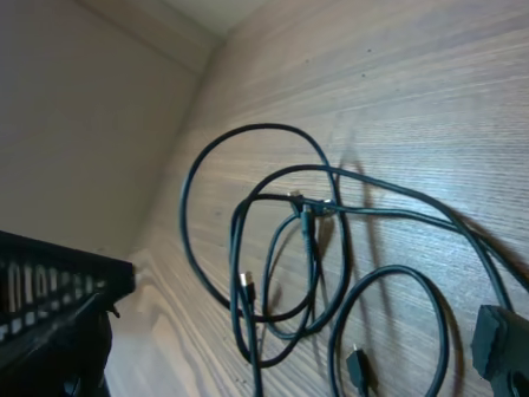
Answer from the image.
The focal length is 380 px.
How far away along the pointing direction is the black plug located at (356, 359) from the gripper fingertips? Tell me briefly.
The black plug located at (356, 359): 13.3 cm.

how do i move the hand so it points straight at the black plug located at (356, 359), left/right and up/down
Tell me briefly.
Just 4.2 cm to the right and 16.6 cm down.

